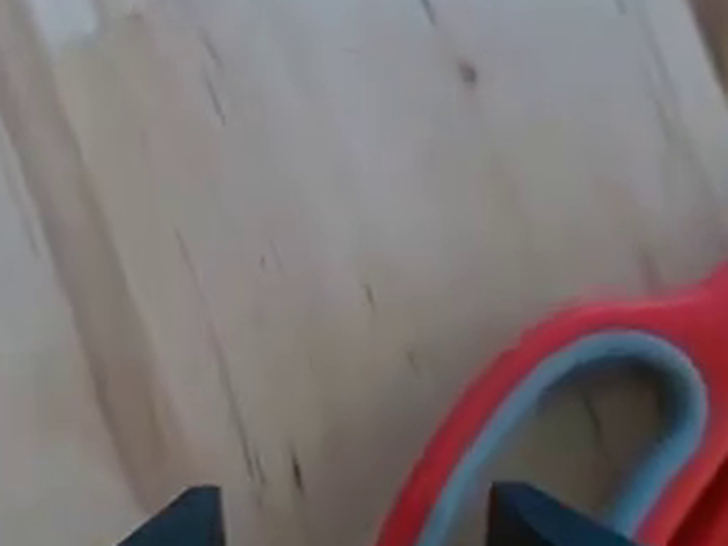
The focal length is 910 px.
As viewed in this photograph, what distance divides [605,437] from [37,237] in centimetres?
8.8

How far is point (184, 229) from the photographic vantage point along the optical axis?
135 millimetres

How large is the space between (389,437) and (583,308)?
32 millimetres

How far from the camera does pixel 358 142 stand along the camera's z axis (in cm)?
13.4

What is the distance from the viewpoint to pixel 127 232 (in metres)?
0.136

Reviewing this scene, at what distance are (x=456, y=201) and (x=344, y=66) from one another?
0.084ft

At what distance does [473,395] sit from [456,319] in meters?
0.013

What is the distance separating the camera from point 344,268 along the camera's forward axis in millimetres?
133

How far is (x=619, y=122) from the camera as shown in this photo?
0.431ft

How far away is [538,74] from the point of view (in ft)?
0.436

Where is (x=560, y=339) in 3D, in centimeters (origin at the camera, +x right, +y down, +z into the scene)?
(2.5, 0.9, 12.1)

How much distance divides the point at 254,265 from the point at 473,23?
4.6cm

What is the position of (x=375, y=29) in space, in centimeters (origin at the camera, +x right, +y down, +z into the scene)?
(0.1, -3.5, 13.5)

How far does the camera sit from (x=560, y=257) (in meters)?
0.130

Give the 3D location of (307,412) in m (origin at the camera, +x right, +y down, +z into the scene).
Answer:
(-0.008, 0.020, 0.131)

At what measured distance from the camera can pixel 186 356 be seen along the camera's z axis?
133 mm

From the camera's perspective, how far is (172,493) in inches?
5.17

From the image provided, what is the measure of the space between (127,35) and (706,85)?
0.272 feet
